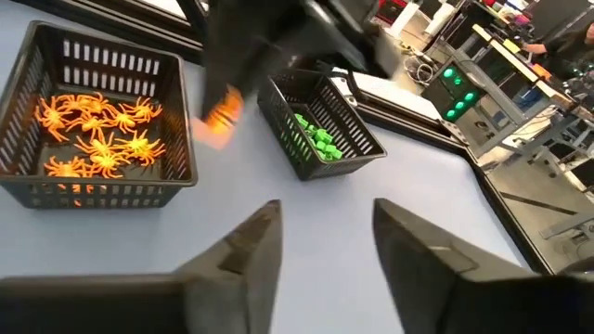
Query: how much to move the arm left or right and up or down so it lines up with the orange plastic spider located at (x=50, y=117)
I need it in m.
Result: 0.196 meters to the left and 0.010 meters up to line up with the orange plastic spider located at (x=50, y=117).
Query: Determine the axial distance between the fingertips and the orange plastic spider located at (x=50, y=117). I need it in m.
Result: 0.127 meters along the approach axis.
